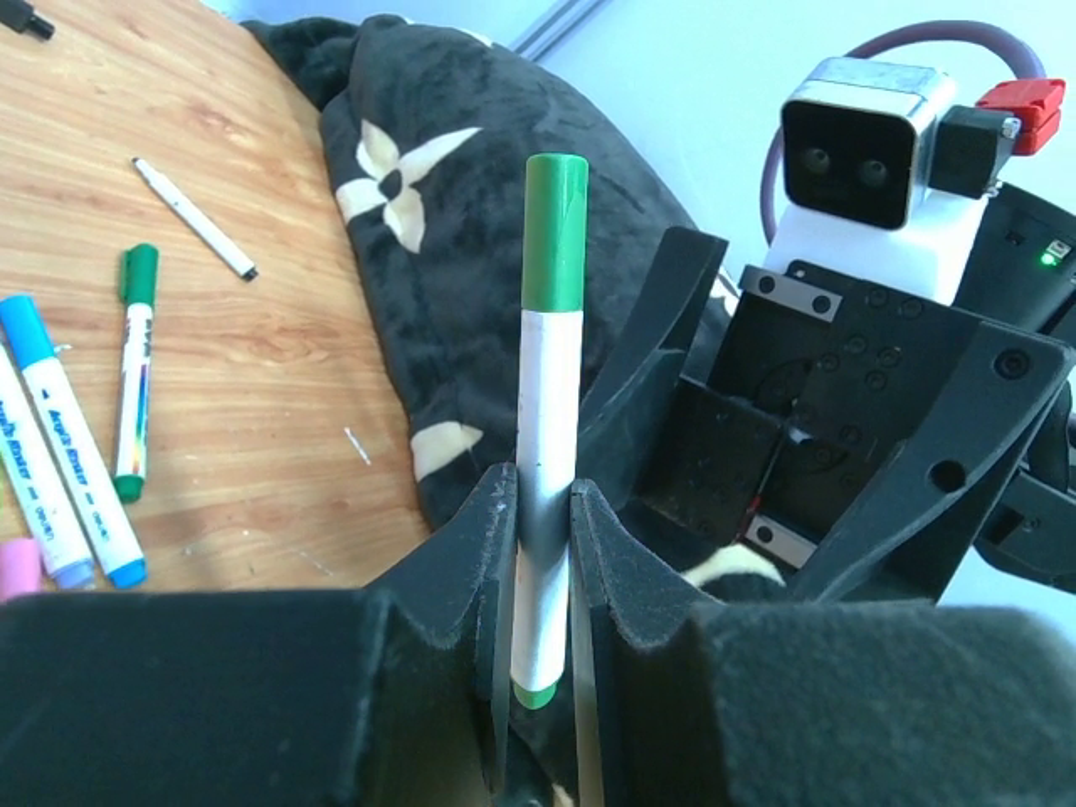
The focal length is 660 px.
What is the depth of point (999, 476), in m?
0.171
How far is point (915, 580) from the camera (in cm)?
18.3
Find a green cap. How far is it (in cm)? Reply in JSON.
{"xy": [555, 217], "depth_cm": 12.6}
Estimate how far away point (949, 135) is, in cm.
17.9
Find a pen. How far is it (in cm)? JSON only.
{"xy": [140, 261], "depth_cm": 31.1}
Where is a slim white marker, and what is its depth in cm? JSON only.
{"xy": [162, 185], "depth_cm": 36.1}
